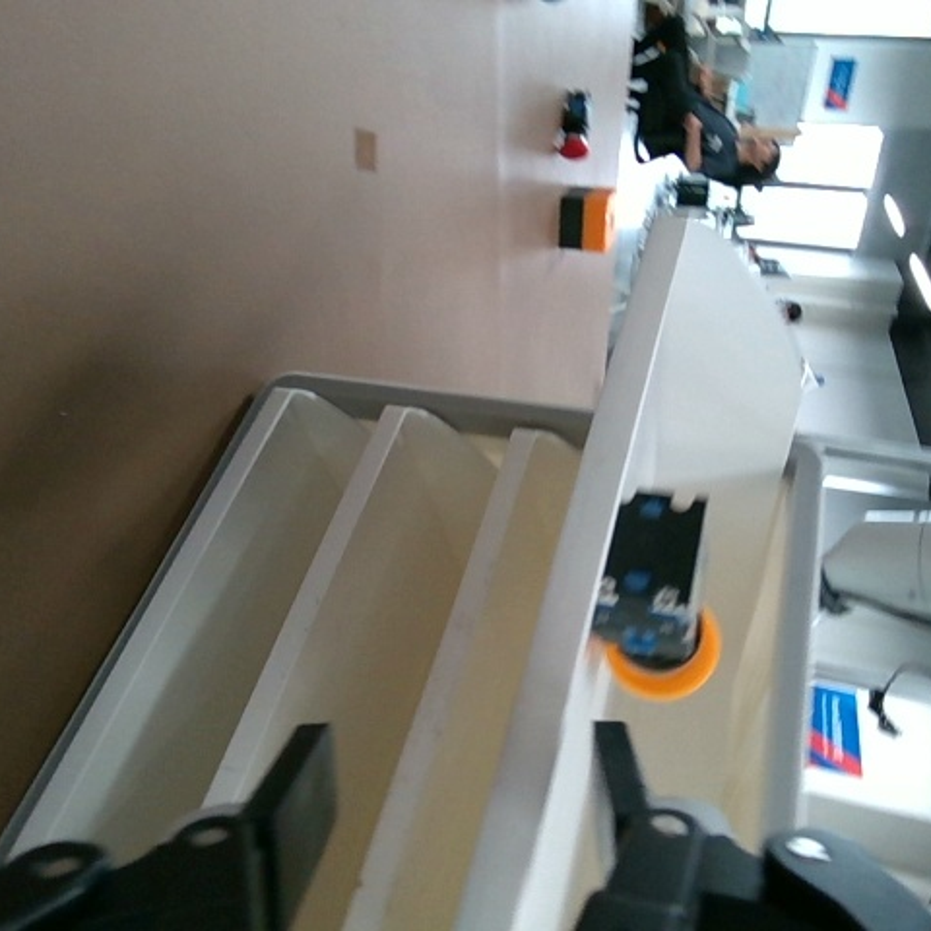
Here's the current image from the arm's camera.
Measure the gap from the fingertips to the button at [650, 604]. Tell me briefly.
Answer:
It measures 0.082 meters.
